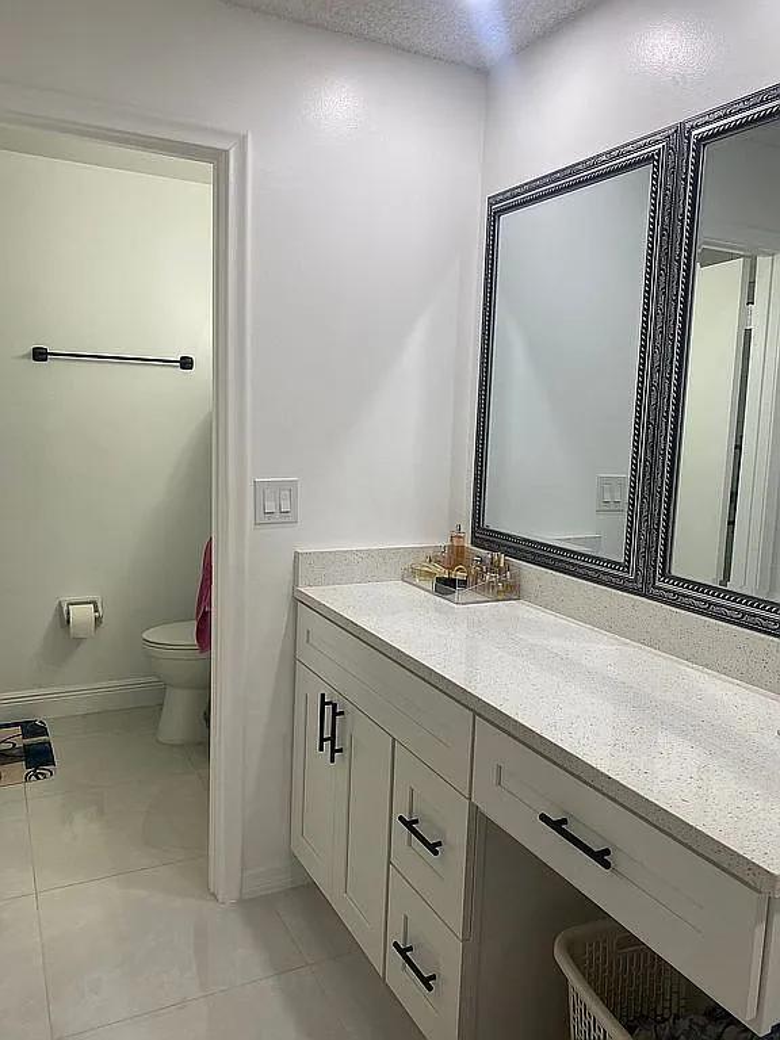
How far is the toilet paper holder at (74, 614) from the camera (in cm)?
371.3
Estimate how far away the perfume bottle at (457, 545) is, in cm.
258.8
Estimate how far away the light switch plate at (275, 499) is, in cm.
238.9
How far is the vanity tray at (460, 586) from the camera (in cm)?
240.6
